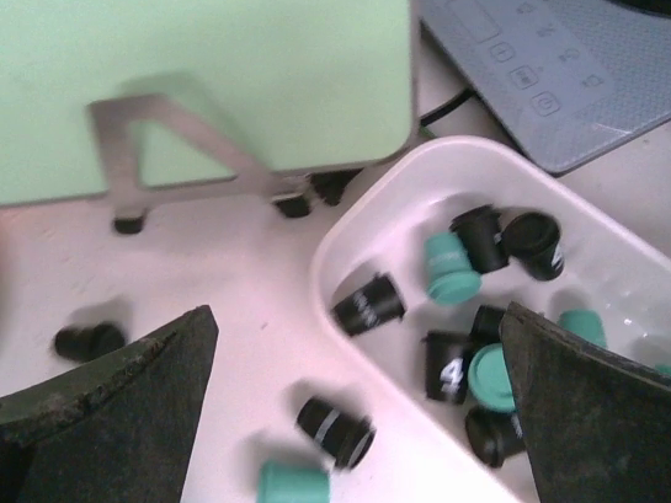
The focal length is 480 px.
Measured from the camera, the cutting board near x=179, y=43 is 10.6 inches away.
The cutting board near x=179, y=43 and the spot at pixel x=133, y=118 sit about 2.1 inches from each other.
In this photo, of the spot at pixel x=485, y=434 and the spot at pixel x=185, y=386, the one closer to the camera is the spot at pixel x=185, y=386.
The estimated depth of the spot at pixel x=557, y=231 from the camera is 11.9 inches.
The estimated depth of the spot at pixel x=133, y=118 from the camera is 11.3 inches.
